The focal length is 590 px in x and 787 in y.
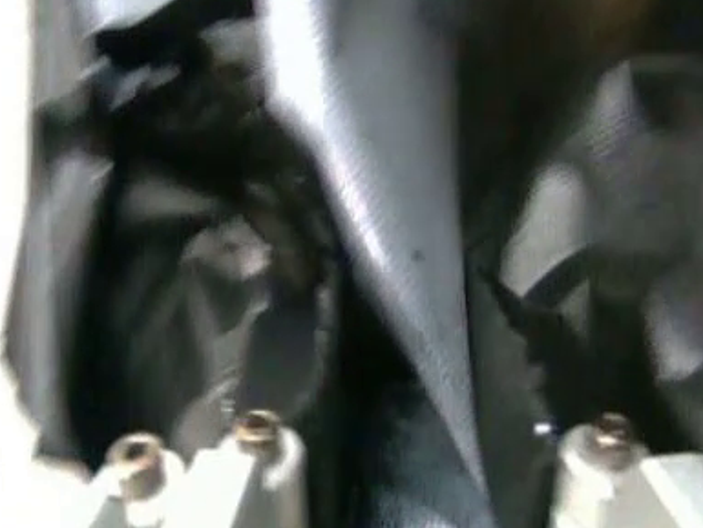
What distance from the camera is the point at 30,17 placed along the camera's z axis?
0.22 m

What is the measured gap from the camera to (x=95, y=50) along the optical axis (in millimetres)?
198

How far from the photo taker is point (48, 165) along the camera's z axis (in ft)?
0.65

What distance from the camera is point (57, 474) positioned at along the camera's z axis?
197 millimetres

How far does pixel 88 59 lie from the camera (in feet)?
0.66

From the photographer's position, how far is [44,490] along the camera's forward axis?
196 millimetres
